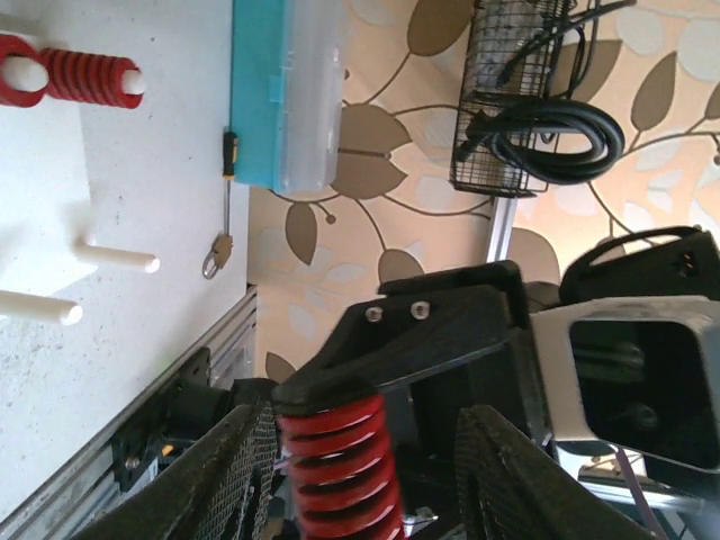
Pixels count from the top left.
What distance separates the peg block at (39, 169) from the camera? 27.5 centimetres
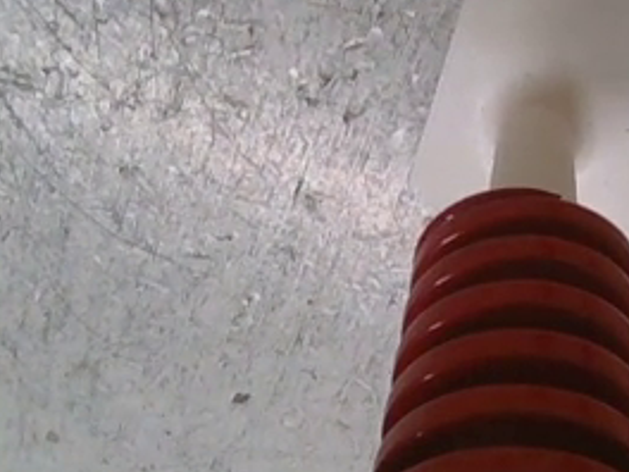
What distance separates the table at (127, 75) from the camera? 19.4 centimetres
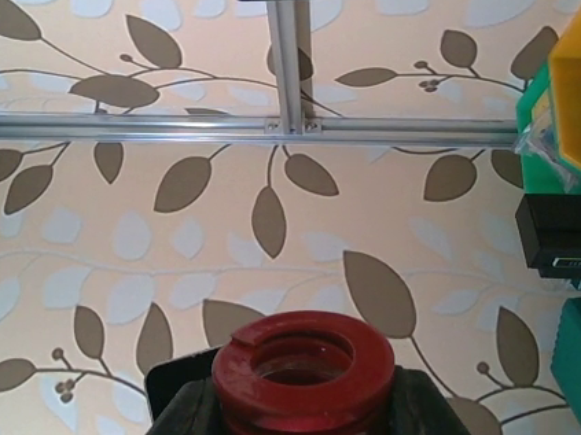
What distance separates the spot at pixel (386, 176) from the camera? 81.5 centimetres
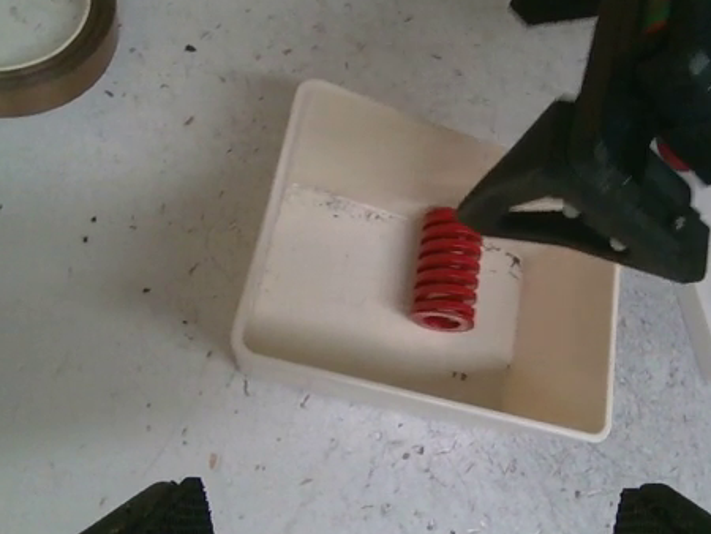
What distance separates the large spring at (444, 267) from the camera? 27.5 centimetres
